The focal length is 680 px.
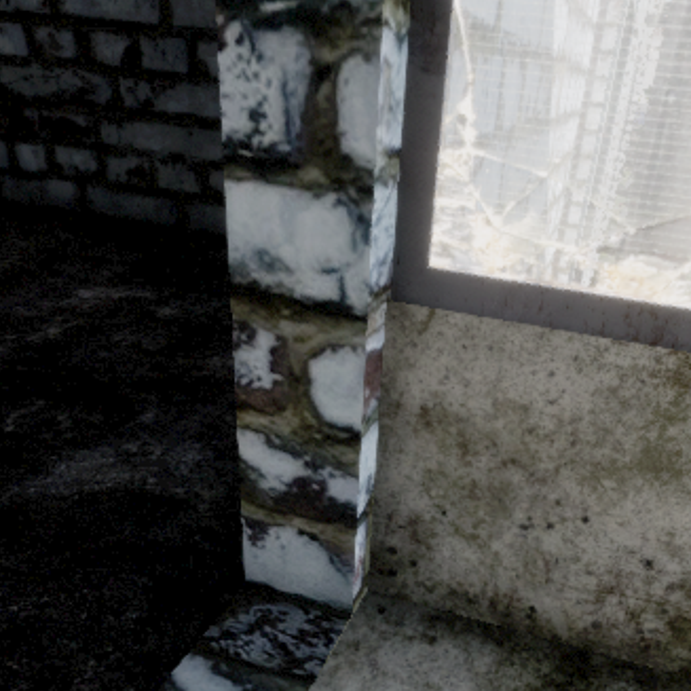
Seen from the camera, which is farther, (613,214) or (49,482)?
(613,214)

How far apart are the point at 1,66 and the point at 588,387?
18.1 feet

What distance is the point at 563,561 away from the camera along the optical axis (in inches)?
58.2

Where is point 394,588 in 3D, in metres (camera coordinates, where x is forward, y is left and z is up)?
(1.69, -0.13, -0.64)

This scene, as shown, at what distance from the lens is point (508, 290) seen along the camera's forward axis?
1.34 meters

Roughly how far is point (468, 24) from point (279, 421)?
3.34 feet

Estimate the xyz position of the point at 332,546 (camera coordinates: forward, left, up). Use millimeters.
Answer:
(1575, 30, -486)

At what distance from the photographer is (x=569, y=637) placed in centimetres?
154

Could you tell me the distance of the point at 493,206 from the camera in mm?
2447

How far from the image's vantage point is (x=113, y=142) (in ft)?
17.7

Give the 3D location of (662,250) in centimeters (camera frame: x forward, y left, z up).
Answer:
(715, -338, 98)

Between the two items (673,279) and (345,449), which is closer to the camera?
(345,449)

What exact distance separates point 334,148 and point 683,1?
2029 centimetres

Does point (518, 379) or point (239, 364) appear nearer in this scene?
point (518, 379)

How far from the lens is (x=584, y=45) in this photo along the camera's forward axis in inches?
173

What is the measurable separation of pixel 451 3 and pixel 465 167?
2.36 feet

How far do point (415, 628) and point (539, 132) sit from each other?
8.03ft

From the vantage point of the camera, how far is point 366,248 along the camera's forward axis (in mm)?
1311

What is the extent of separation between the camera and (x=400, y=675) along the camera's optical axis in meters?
1.45

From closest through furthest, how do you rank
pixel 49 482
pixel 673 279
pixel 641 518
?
pixel 641 518 < pixel 49 482 < pixel 673 279

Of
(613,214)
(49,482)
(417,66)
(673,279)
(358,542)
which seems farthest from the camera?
(613,214)

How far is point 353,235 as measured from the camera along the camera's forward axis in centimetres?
131

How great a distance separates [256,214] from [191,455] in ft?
3.95
